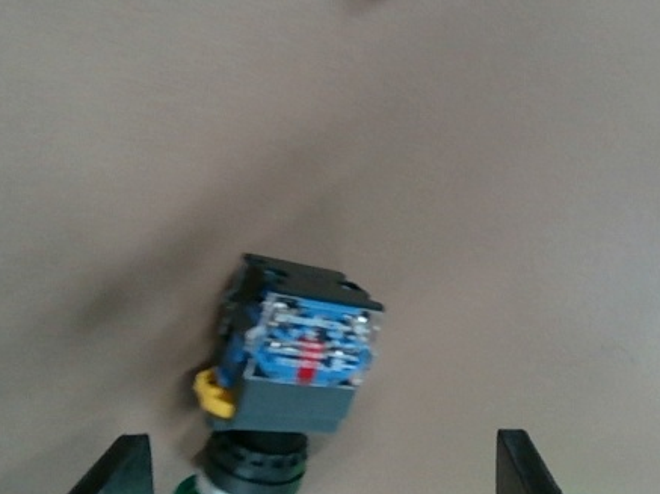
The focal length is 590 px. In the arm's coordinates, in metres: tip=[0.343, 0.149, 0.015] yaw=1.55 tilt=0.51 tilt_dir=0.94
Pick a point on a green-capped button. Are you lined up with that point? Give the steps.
Green-capped button: pixel (284, 399)
Going straight down, the gripper lands at: (321, 434)
Error right in the picture ≈ -0.011 m
Error up in the picture ≈ 0.021 m
Picture right, in the arm's axes = (cos(yaw), sin(yaw)) = (cos(1.55), sin(1.55)) = (0.021, 1.000)
Picture up, in the arm's axes = (-sin(yaw), cos(yaw)) = (-1.000, 0.021)
Move = error right × picture right + error up × picture up = -0.011 × (0.021, 1.000) + 0.021 × (-1.000, 0.021) = (-0.021, -0.011) m
Goal = tip + move = (0.343, 0.149) + (-0.021, -0.011) = (0.322, 0.138) m
Length of the move = √((-0.021)² + (-0.011)²) = 0.024 m
Lined up (within 0.02 m)? 0.024 ≥ 0.02, so no
